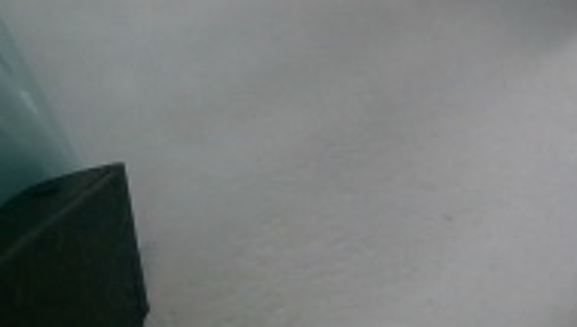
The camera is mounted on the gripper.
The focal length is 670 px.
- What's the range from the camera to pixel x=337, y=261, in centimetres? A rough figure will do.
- About 10 centimetres from the camera.
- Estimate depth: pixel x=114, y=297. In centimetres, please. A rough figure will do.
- 8 centimetres or so.
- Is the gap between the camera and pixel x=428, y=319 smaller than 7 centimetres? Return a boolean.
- false
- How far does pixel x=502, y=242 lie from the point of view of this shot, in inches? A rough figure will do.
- 4 inches.
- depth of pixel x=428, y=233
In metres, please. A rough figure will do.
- 0.10 metres from the camera.
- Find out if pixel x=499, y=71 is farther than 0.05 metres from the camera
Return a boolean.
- true
